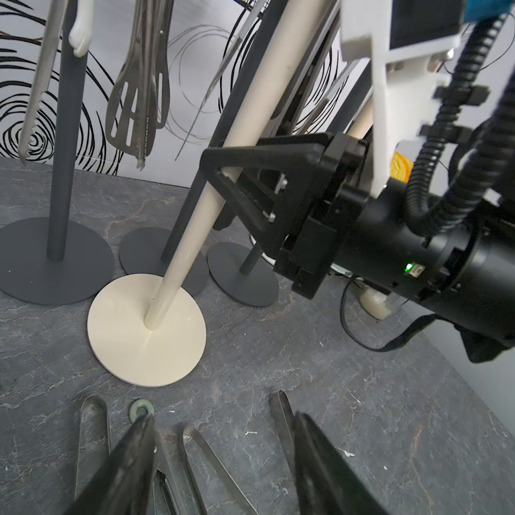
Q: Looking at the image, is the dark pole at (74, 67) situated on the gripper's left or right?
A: left
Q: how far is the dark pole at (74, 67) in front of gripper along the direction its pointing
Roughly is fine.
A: about 21 centimetres
